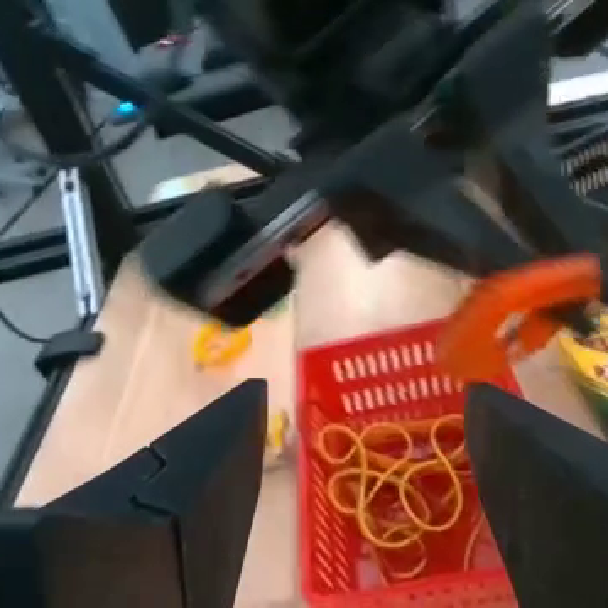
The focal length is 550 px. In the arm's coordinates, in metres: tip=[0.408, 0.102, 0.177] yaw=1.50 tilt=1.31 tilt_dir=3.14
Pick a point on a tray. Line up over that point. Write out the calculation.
Tray: at (384, 482)
Spot straight below the gripper: below the picture
Error right in the picture ≈ -0.020 m
Error up in the picture ≈ 0.107 m
Picture right, in the arm's axes = (cos(yaw), sin(yaw)) = (cos(1.50), sin(1.50)) = (0.071, 0.997)
Picture up, in the arm's axes = (-sin(yaw), cos(yaw)) = (-0.997, 0.071)
Move = error right × picture right + error up × picture up = -0.020 × (0.071, 0.997) + 0.107 × (-0.997, 0.071) = (-0.108, -0.012) m
New position = tip + move = (0.408, 0.102) + (-0.108, -0.012) = (0.300, 0.090) m
Distance to move = √((-0.108)² + (-0.012)²) = 0.109 m
Lined up already (within 0.02 m)? 0.109 ≥ 0.02, so no
